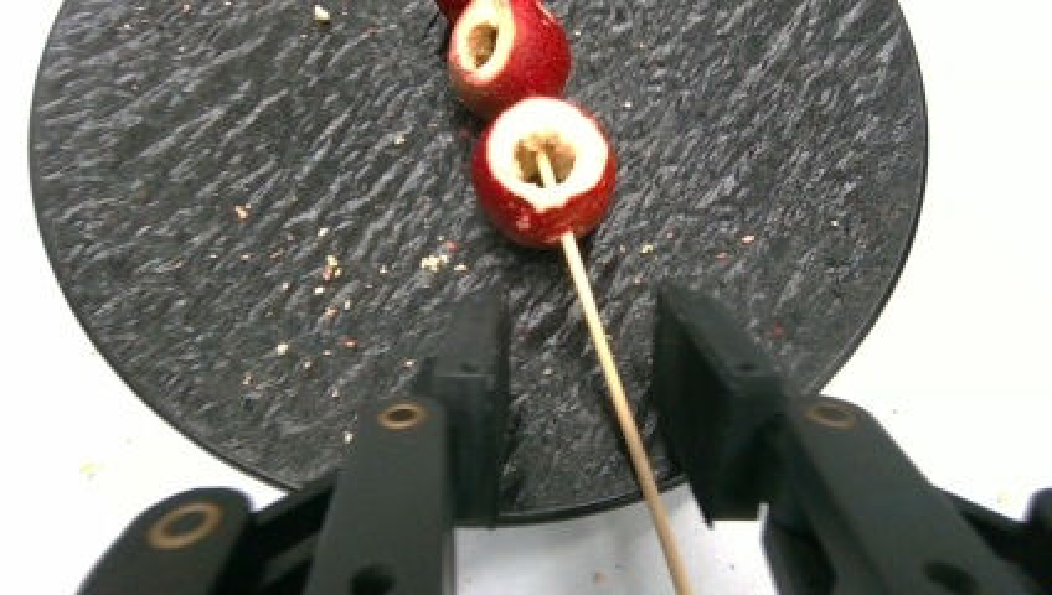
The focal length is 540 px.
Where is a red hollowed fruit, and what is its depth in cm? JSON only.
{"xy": [539, 209], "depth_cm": 11.2}
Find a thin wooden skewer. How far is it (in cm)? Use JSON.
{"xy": [641, 462], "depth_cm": 10.1}
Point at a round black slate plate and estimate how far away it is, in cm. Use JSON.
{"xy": [254, 135], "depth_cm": 13.2}
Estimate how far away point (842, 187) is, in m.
0.124
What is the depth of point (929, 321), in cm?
13.4
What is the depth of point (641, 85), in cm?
14.2
